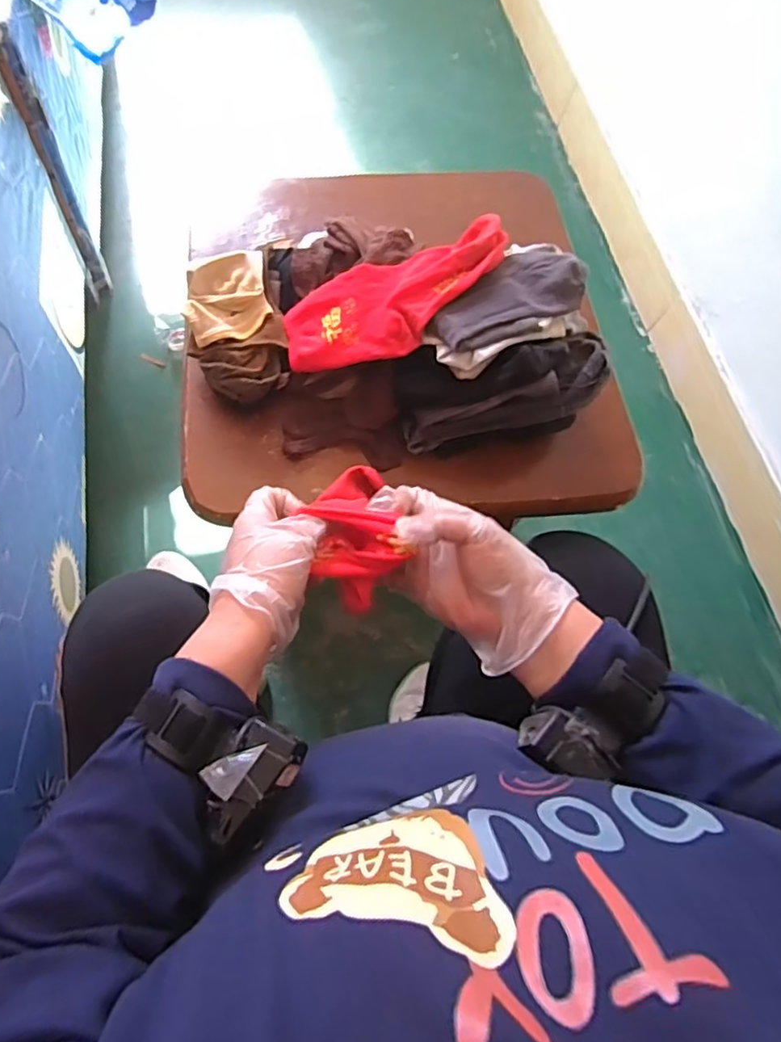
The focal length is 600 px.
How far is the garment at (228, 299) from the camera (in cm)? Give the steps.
Edge pixels: (223, 254), (241, 343)
Actual size ≈ 9.1 cm
Size in the image = √((241 - 223)² + (343 - 254)²) = 91 px
Depth = focal length × actual size / size in the image = 600 × 9.1 / 91 = 60.0 cm
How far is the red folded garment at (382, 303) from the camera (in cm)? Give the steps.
Edge pixels: (285, 332), (509, 243)
Actual size ≈ 22.8 cm
Size in the image = √((509 - 285)² + (332 - 243)²) = 241 px
Depth = focal length × actual size / size in the image = 600 × 22.8 / 241 = 56.8 cm
